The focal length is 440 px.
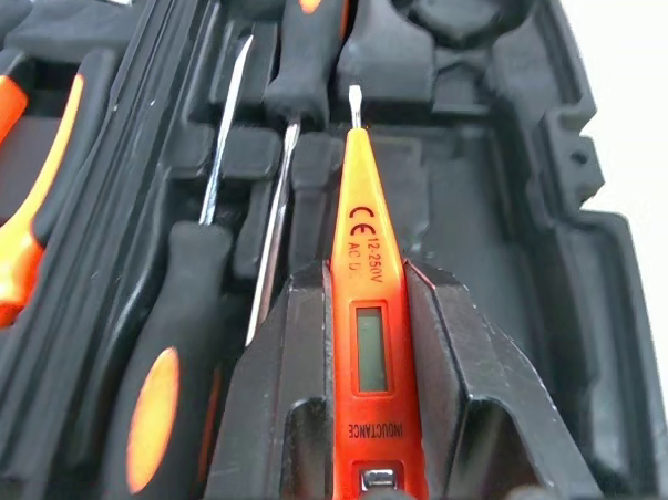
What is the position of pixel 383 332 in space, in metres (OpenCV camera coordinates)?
(0.010, 0.016, 0.083)

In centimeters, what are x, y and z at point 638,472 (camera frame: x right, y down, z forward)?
(6.7, 4.9, 9.5)

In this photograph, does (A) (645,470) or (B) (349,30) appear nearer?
(A) (645,470)

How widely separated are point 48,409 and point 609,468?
0.129 meters

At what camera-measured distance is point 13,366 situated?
0.100m

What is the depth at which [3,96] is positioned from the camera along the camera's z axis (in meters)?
0.145

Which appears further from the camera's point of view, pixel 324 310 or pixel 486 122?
pixel 486 122

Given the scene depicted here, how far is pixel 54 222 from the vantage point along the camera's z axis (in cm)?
12.0

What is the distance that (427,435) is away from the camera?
7.2 centimetres

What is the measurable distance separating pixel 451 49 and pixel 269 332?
13.9 cm

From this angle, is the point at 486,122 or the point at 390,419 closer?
the point at 390,419

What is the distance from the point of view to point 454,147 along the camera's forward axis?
15.2 cm

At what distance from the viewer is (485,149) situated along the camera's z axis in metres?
0.151

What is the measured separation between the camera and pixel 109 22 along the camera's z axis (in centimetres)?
15.8

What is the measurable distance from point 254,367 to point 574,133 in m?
0.123

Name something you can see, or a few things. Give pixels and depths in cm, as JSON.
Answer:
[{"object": "slim orange tester pen", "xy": [367, 320], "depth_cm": 8.5}]

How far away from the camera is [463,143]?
15.3 cm

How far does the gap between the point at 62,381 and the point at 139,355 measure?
1.8 centimetres
